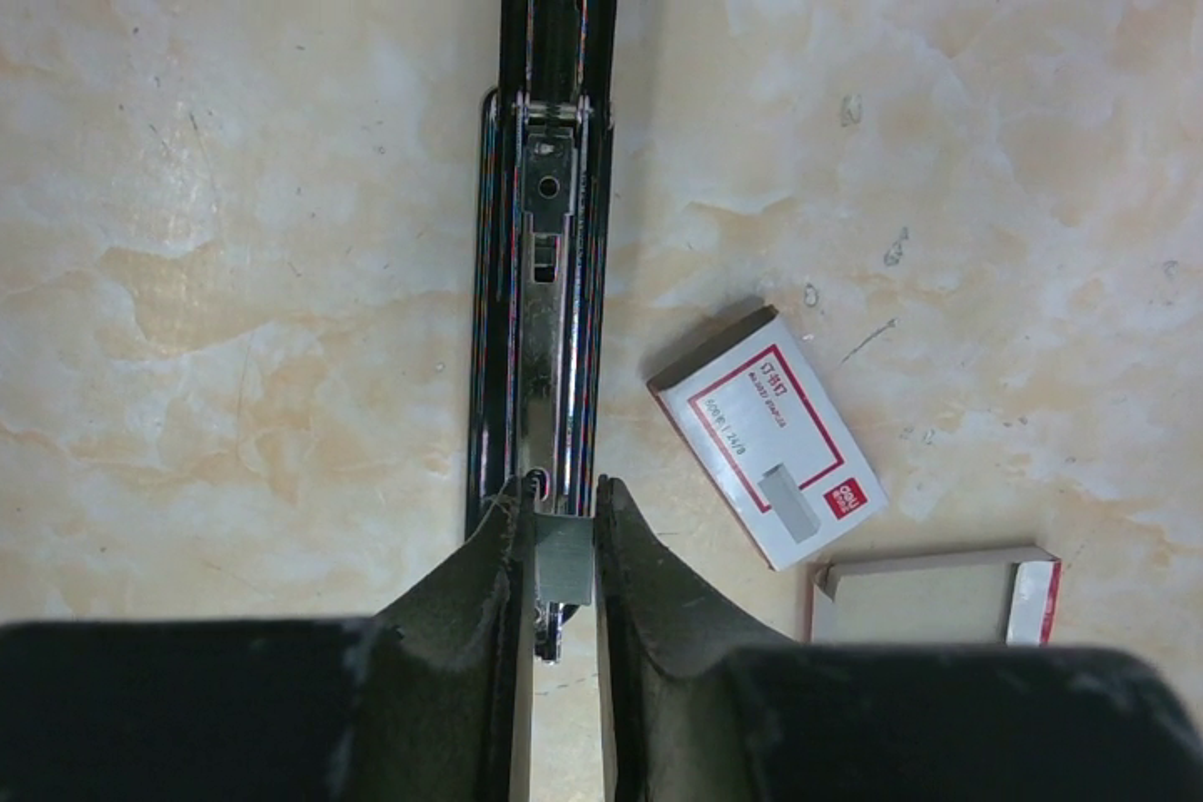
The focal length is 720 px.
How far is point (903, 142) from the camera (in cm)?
18.3
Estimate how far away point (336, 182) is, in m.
0.18
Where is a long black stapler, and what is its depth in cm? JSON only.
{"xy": [540, 284], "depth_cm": 16.5}
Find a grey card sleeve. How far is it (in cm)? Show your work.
Position in the image: (934, 597)
Endpoints: (813, 593), (1055, 595)
Span in the image = √((1055 − 813)² + (595 − 593)²) = 242 px
Physical span ≈ 7.6 cm
Depth = focal length × physical span ÷ span in the image = 720 × 7.6 ÷ 242 = 22.6 cm
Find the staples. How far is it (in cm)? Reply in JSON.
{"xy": [563, 563], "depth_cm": 13.9}
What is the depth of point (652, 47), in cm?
17.3
